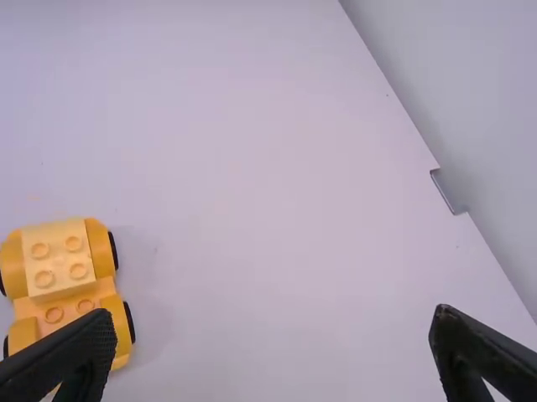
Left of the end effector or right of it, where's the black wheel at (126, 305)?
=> Left, judging by the image.
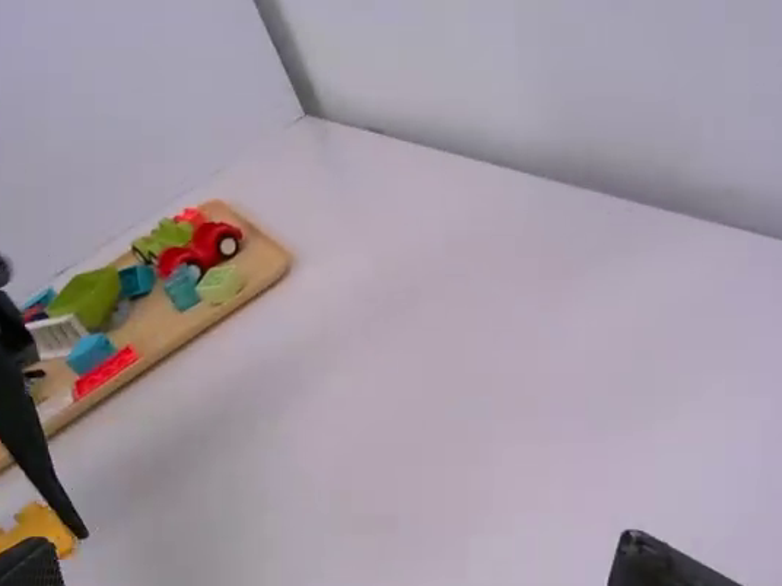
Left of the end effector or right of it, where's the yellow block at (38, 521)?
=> Left, judging by the image.
